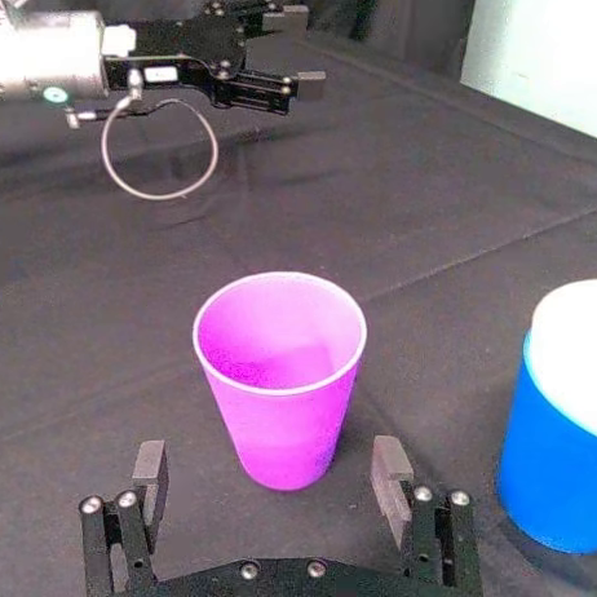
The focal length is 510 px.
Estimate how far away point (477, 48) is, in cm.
86.1
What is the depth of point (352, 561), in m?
0.203
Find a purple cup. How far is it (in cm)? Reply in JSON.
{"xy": [279, 337], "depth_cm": 23.2}
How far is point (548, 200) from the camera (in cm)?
38.0
